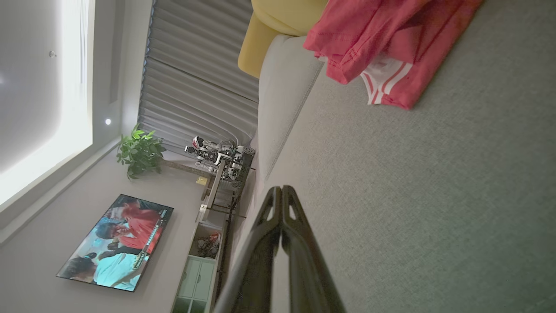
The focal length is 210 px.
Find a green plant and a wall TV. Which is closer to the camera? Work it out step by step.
Green plant: at (138, 157), depth: about 346.2 cm
Wall TV: at (115, 243), depth: about 245.9 cm
Compare the depths: 245.9 < 346.2
Closer to the camera: wall TV
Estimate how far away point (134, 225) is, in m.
2.722
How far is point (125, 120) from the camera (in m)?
4.017
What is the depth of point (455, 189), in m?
0.142
